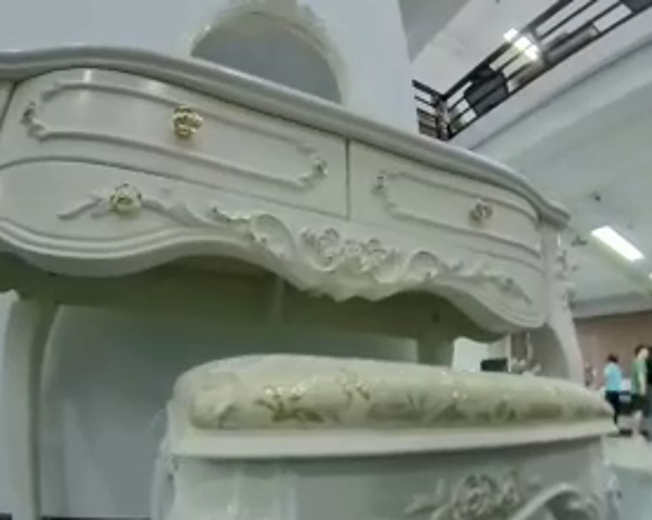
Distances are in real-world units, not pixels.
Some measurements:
Find the distance between the spot at pixel (88, 476) and the spot at pixel (130, 172).
24 inches.
I want to know how far the spot at pixel (542, 445) is from the camera.
8 inches.
Between the spot at pixel (542, 445) and the spot at pixel (5, 114), what's the distance?
22 inches.
From where this photo was taken, how far away is the spot at pixel (78, 264)?
11 inches.
Where along the depth axis is the spot at pixel (130, 172), counting from the camera?
12 inches.
